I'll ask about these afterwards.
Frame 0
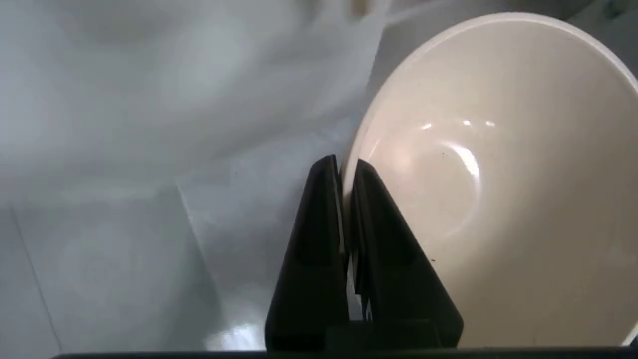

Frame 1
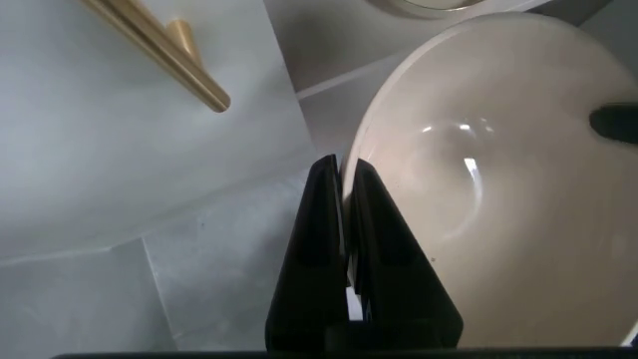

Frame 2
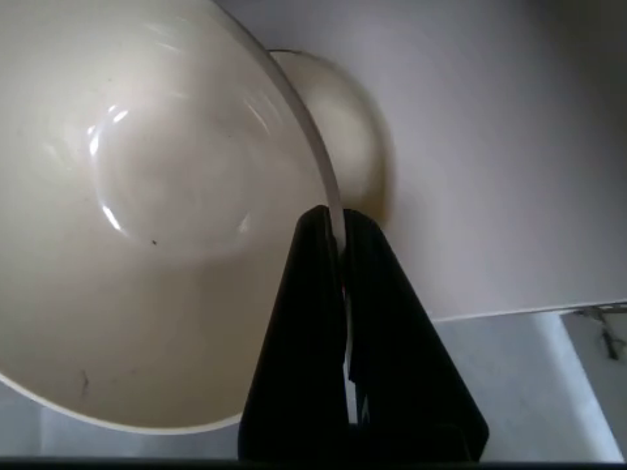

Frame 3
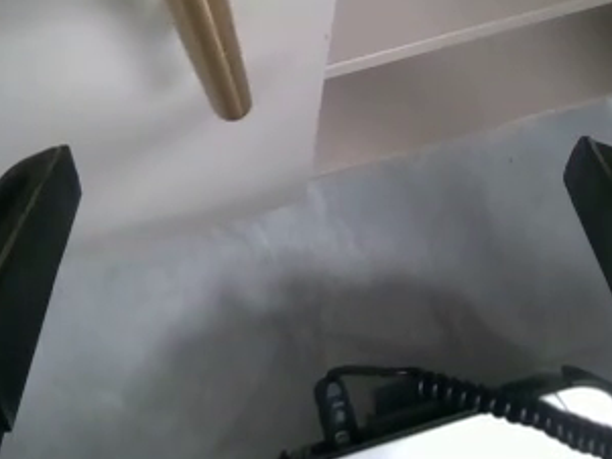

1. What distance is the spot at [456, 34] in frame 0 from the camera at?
0.114 metres
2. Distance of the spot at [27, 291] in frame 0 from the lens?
0.350 metres
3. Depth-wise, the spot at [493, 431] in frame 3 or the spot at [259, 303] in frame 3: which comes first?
the spot at [493, 431] in frame 3
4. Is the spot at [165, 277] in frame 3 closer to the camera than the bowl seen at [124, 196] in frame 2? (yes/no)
no
